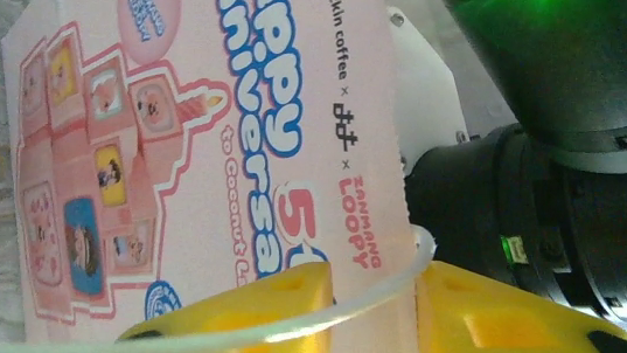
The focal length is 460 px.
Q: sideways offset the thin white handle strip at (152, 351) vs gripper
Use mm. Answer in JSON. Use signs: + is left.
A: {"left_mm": 29}
